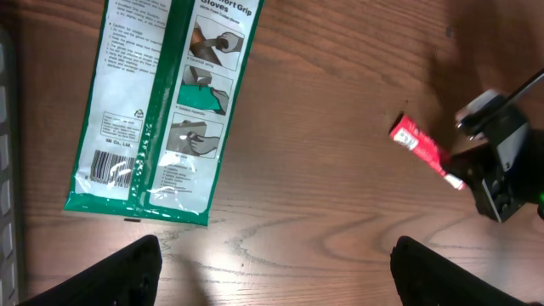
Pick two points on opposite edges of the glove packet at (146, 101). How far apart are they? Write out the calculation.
Actual span ≈ 13.3 cm
Edge pixels: (90, 90), (231, 118)
Apparent span = sqrt((231 - 90)^2 + (118 - 90)^2) = 144 px
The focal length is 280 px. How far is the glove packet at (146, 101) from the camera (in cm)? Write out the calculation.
Depth = focal length * actual span / apparent span = 280 * 13.3 / 144 = 25.9 cm
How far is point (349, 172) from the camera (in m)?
0.365
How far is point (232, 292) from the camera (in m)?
0.352
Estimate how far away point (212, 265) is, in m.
0.335
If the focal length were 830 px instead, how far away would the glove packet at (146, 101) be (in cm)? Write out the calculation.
Depth = focal length * actual span / apparent span = 830 * 13.3 / 144 = 76.7 cm
